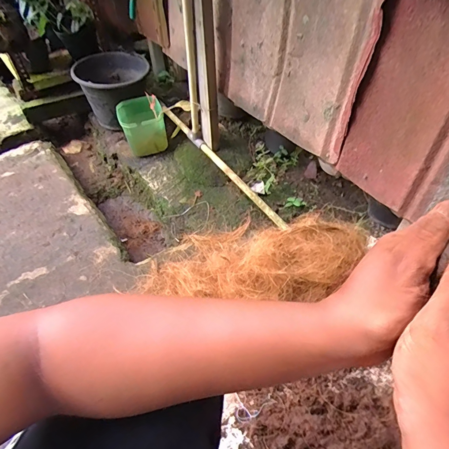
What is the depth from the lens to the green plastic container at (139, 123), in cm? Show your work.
Edge pixels: (136, 98), (150, 155)
Actual size across the view ≈ 21.6 cm
Apparent size = √((150 - 136)² + (155 - 98)²) = 59 px
Focal length ≈ 340 px
Distance from the camera = focal length · actual size / apparent size = 340 · 21.6 / 59 = 124.5 cm
